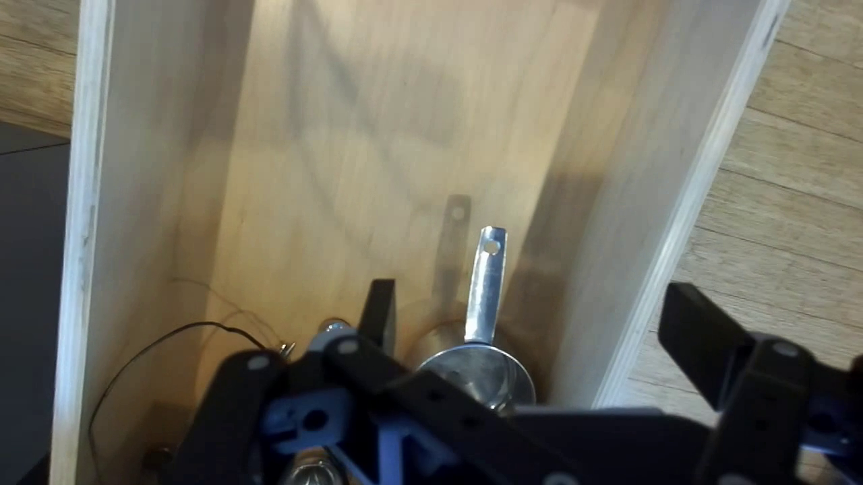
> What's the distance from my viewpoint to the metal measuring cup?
28.4 cm.
